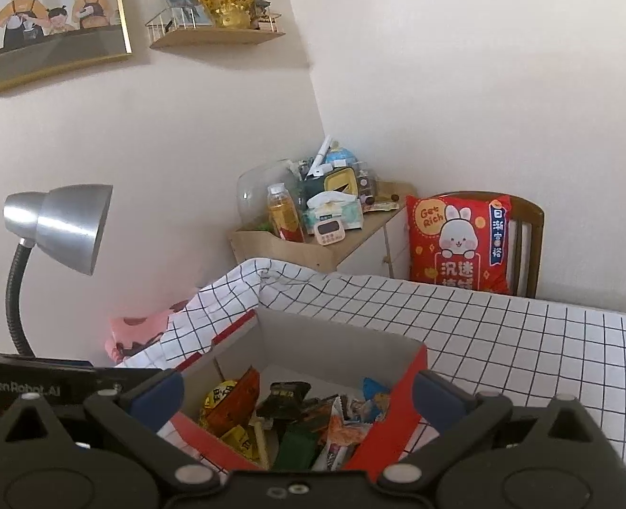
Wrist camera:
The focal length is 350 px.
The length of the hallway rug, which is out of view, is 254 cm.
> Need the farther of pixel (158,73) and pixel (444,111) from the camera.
pixel (444,111)
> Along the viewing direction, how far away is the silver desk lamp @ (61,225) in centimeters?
38.6
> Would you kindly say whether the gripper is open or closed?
It is open.
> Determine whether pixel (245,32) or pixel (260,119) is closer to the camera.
pixel (245,32)
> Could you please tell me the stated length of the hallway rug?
The hallway rug is stated to be 254 cm long.
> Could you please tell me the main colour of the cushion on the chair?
The cushion is mainly red.
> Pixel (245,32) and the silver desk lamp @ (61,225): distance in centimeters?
80.5
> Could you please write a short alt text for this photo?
A robot gripper faces an open box of packaged snacks on a table with a checked cloth.
